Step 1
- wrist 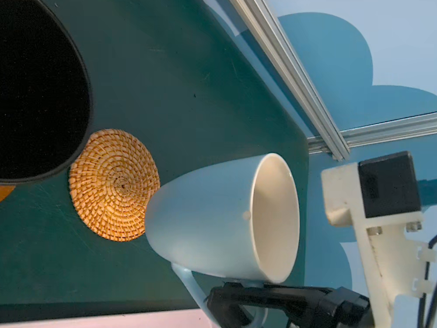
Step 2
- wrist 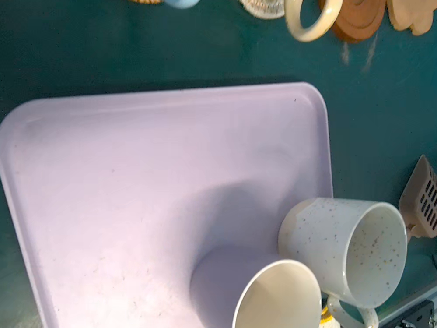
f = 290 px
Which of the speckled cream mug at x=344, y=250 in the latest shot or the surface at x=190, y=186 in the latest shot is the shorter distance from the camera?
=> the speckled cream mug at x=344, y=250 in the latest shot
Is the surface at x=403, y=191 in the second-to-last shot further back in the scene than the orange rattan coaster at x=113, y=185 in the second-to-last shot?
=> no
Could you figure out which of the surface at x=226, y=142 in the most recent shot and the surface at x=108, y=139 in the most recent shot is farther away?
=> the surface at x=226, y=142 in the most recent shot
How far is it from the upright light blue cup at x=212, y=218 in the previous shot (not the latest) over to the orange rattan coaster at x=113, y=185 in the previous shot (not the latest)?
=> 0.151m
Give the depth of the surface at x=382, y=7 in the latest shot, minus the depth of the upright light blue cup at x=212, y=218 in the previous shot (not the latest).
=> 0.209m
